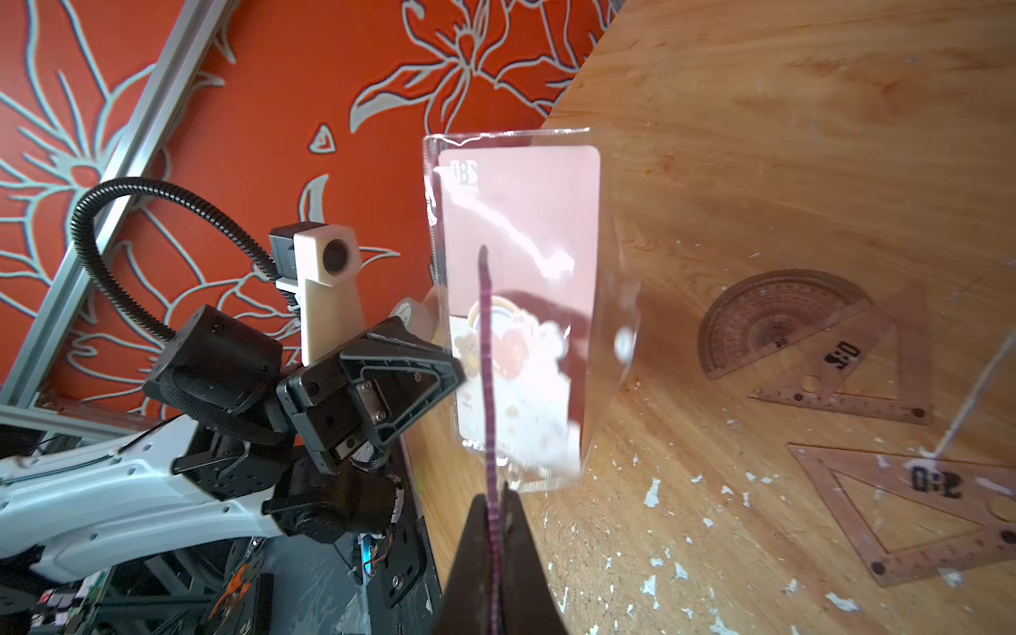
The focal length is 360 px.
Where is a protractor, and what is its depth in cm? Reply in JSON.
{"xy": [774, 318], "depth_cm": 25.1}
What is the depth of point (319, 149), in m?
0.53
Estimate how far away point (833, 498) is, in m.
0.20
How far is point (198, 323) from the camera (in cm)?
23.1
